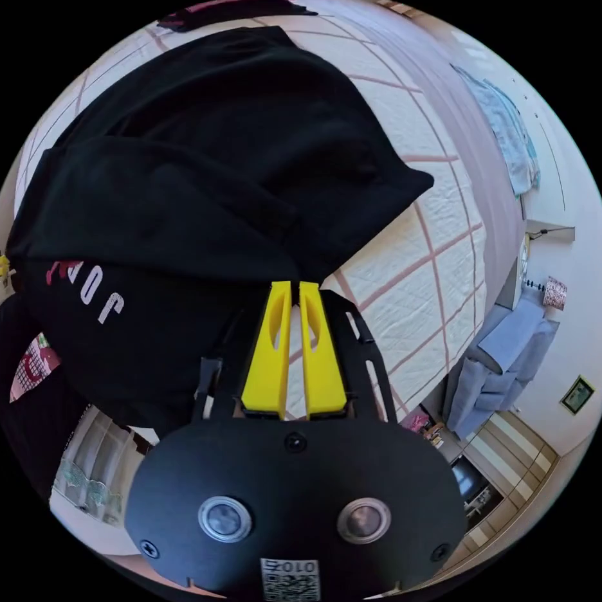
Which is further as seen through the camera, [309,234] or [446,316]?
[446,316]

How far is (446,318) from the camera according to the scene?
13.19 inches

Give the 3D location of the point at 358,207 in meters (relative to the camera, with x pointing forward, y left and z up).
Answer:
(0.192, -0.068, 0.111)

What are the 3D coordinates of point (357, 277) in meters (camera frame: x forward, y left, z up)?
(0.234, -0.076, 0.032)

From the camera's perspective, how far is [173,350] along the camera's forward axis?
17.1 cm

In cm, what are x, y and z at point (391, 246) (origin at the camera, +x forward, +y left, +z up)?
(23.7, -13.1, 7.9)

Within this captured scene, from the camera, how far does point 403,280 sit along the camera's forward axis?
260 millimetres

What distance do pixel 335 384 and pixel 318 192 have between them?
192 millimetres

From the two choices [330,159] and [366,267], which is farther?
[366,267]

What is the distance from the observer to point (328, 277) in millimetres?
221

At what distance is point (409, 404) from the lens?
39.8 cm

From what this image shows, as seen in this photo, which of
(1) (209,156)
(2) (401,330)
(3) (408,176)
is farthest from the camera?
(2) (401,330)

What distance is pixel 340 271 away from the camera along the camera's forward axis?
22.4 centimetres

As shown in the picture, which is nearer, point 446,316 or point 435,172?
point 435,172

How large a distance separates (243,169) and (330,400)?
0.672ft

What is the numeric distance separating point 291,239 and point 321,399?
0.166m

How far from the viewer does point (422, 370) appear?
35.9 cm

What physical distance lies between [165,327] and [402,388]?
0.469 meters

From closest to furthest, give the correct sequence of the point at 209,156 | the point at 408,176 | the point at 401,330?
the point at 209,156 < the point at 408,176 < the point at 401,330

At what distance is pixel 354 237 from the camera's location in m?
0.195

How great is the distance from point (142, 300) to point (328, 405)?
0.664 feet

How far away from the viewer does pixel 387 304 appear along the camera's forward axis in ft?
0.864

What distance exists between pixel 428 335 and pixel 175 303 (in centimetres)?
44.3
